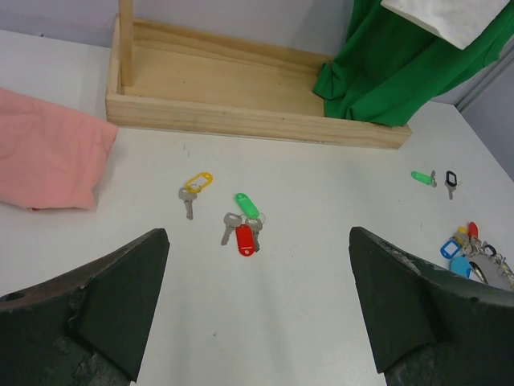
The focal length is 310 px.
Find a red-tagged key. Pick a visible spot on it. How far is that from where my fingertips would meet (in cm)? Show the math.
Where the fingertips would meet: at (256, 233), depth ≈ 14.9 cm
Red-tagged key: at (244, 239), depth ≈ 43.0 cm
Forward = object depth - fingertip depth = 43.0 - 14.9 = 28.1 cm
Right of the fingertips ≈ -2.1 cm
Down from the fingertips ≈ 4.5 cm
Total distance = sqrt(forward^2 + right^2 + down^2) = sqrt(28.1^2 + (-2.1)^2 + 4.5^2) = 28.5 cm
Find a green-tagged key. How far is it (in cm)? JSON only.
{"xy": [248, 204], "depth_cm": 46.4}
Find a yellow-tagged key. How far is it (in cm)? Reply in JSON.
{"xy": [196, 186], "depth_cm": 45.8}
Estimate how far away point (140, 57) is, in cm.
58.2
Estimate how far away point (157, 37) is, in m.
0.60
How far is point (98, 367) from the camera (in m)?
0.09
